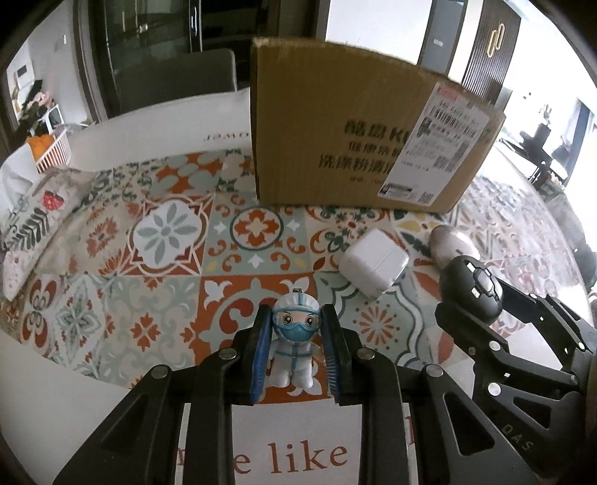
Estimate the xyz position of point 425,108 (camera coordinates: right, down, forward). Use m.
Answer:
(0.098, -0.110, 0.127)

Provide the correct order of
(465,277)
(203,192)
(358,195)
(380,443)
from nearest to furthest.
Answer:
1. (380,443)
2. (465,277)
3. (358,195)
4. (203,192)

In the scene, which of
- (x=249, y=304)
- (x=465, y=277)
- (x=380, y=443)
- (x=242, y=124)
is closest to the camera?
(x=380, y=443)

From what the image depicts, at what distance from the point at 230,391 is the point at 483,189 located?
1.527 feet

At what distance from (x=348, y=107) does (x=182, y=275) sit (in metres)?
0.18

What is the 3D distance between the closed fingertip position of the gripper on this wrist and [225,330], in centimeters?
6.1

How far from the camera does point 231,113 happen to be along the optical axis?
0.36 m

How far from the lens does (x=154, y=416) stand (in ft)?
0.14

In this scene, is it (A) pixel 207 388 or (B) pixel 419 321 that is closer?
(A) pixel 207 388

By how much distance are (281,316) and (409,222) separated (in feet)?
0.63

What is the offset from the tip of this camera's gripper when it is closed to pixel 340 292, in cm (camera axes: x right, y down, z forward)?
(3.6, -0.4, 4.9)

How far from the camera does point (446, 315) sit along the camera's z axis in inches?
4.40

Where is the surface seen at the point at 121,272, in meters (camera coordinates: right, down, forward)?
(-0.165, 0.018, 0.171)

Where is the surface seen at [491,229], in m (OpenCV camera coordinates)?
(0.288, -0.036, 0.245)

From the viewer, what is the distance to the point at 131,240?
7.50 inches

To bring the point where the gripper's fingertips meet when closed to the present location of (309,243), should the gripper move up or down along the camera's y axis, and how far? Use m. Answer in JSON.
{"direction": "up", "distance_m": 0.044}

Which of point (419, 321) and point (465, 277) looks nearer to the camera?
point (465, 277)

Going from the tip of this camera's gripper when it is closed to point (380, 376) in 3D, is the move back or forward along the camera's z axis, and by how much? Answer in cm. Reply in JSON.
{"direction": "back", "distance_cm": 6.9}

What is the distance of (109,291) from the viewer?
0.522ft

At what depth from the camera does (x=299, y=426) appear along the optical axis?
0.12m

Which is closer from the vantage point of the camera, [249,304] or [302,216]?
[249,304]

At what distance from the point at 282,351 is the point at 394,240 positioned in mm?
161

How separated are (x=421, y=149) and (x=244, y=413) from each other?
246 mm

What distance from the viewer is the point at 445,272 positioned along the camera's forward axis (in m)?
0.12

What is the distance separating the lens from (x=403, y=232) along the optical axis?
0.22 m

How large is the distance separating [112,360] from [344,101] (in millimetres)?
265

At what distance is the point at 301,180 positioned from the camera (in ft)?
0.64
